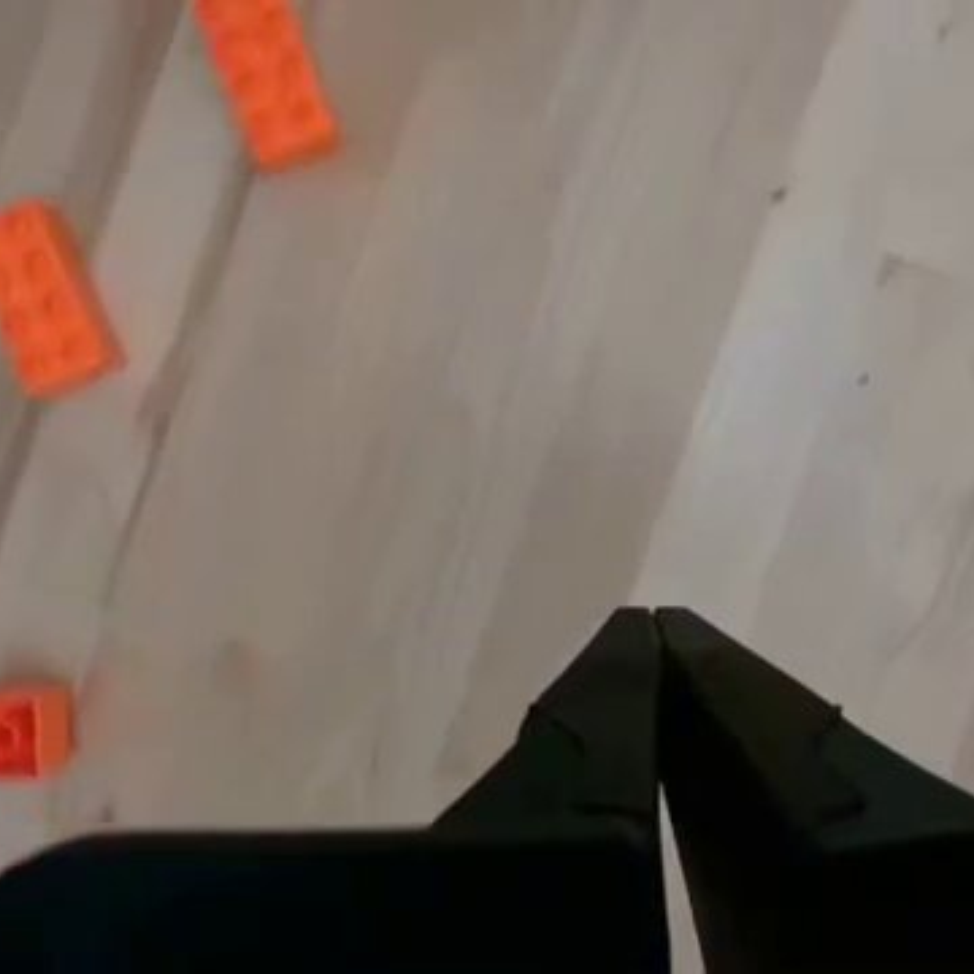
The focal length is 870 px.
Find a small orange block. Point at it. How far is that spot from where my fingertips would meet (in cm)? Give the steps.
Where the fingertips would meet: pixel (653, 639), depth ≈ 10.9 cm
Small orange block: pixel (17, 244), depth ≈ 31.2 cm
Ahead = object depth − fingertip depth = 31.2 − 10.9 = 20.3 cm
Right of the fingertips ≈ -21.0 cm
Down from the fingertips ≈ -10.7 cm
Straight-line distance = √(ahead² + right² + down²) = √(20.3² + (-21.0)² + (-10.7)²) = 31.1 cm
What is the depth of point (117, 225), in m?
0.331
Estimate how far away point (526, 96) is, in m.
0.332
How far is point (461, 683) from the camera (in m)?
0.339
